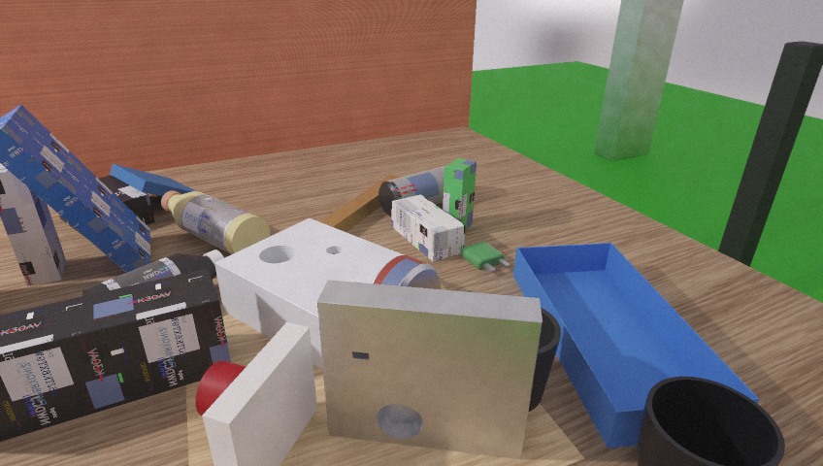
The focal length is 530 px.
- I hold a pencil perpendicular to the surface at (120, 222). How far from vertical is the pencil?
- 61°
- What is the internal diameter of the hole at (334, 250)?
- 0.7 inches
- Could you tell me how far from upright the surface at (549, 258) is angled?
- 0°
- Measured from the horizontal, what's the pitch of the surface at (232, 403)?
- 0°
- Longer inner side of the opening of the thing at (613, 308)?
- 9.8 inches
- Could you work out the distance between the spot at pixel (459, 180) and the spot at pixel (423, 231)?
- 3.4 inches
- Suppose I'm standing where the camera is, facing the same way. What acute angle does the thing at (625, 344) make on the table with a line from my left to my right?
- 83°
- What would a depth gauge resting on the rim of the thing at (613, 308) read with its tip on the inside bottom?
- 1.5 inches
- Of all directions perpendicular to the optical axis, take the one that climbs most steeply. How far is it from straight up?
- 28°
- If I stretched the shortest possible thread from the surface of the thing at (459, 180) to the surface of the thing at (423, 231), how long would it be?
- 0.4 inches
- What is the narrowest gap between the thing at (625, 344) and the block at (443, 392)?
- 2.5 inches
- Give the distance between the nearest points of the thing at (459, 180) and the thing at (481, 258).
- 1.9 inches
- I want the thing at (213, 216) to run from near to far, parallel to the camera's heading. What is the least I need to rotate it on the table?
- 53°
